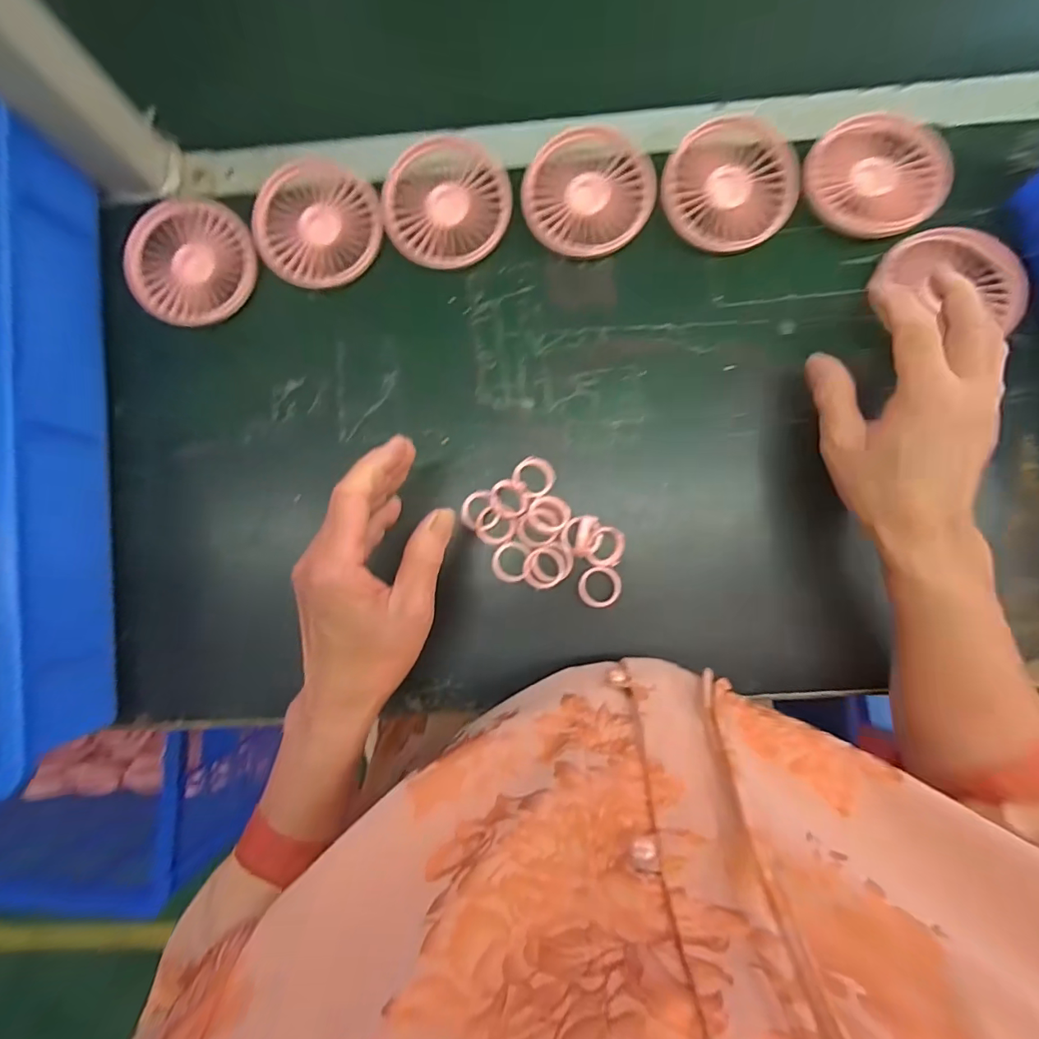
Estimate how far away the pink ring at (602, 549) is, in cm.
33.5
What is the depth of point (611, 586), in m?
0.33
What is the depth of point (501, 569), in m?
0.34
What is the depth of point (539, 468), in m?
0.34
